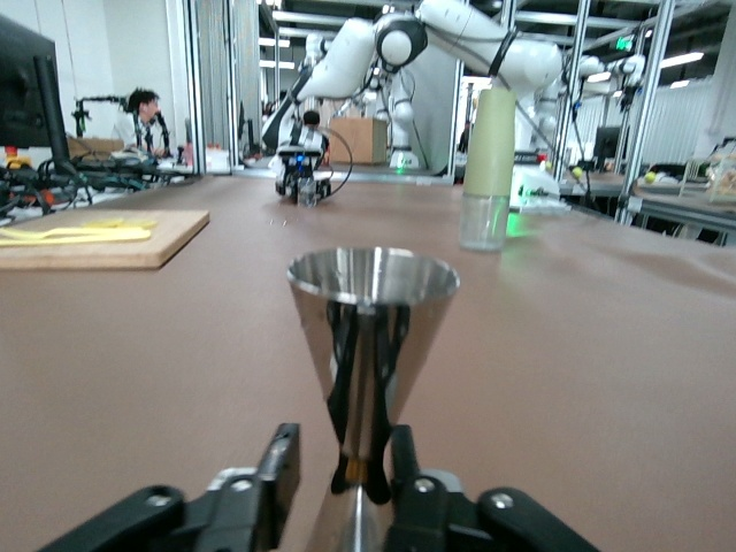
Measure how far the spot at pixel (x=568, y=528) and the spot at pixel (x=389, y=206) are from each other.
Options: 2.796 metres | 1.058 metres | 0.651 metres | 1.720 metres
1.058 metres
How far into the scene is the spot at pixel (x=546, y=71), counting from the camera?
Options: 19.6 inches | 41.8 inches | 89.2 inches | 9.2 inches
41.8 inches
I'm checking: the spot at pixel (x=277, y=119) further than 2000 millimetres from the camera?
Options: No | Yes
No
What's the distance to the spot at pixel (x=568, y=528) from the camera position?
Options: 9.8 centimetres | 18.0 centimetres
9.8 centimetres
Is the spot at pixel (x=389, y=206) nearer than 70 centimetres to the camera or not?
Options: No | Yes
No
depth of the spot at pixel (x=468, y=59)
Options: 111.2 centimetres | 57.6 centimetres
111.2 centimetres
